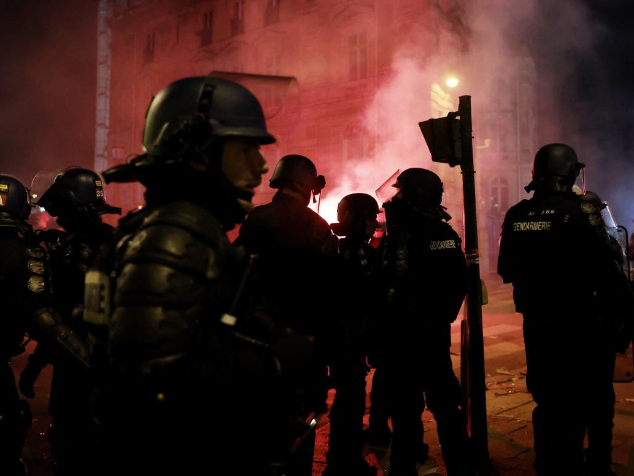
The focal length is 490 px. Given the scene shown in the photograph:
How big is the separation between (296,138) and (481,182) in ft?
45.6

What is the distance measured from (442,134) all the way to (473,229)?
81 centimetres

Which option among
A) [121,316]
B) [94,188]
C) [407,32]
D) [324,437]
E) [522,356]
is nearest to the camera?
[121,316]

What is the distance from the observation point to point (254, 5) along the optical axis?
27321 millimetres

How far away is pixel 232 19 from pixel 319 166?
11.3 m

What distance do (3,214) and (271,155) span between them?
22954mm

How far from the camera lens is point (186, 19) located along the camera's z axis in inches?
1201

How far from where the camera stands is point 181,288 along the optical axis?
4.33ft

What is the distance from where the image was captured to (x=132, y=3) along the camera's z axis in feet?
109

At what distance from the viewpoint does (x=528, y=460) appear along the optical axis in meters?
3.83

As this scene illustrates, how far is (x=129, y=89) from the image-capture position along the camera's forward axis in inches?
1304

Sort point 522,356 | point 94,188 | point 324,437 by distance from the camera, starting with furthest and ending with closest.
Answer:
point 522,356
point 324,437
point 94,188

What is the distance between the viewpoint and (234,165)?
1.64m

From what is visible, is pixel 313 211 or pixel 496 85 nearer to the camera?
pixel 313 211

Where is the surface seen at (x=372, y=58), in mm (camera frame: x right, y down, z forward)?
(2528, -8231, 22452)

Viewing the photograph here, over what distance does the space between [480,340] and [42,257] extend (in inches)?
120

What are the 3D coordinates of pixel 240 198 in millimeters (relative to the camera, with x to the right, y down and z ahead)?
(-259, -136, 1671)

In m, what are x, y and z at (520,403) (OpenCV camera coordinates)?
(2.21, 1.79, 5.32)

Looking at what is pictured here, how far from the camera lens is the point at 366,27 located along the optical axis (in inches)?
898

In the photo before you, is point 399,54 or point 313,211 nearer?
point 313,211

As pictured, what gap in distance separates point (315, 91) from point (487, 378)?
66.5 feet

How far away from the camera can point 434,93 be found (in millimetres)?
20888

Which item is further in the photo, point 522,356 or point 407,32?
point 407,32
